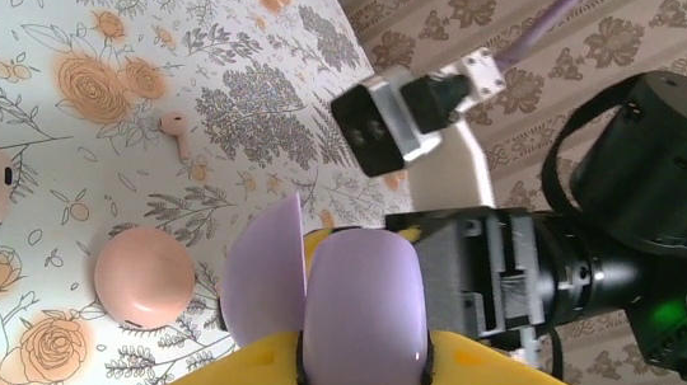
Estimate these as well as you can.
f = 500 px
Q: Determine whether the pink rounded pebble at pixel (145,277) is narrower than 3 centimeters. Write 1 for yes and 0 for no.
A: 0
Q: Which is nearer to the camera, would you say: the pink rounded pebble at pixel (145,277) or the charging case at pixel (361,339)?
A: It looks like the charging case is nearer.
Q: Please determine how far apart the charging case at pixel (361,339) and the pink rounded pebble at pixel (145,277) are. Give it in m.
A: approx 0.19 meters
